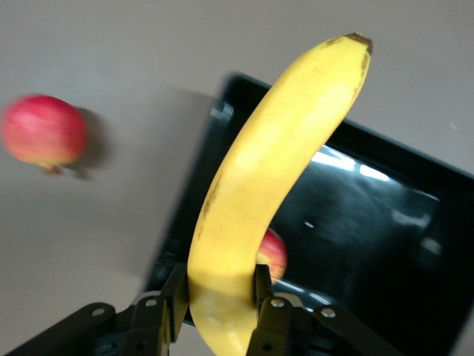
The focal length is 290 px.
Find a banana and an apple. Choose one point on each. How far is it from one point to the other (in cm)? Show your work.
Banana: at (309, 99), depth ≈ 11.9 cm
Apple: at (43, 129), depth ≈ 28.9 cm
Gap across the image ≈ 22.9 cm
Depth gap = 28.9 − 11.9 = 17.0 cm
Distance = √(gap across the image² + depth gap²) = √(22.9² + 17.0²) = 28.5 cm
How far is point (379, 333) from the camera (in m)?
0.39
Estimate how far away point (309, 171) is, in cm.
37.0
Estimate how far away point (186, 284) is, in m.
0.15
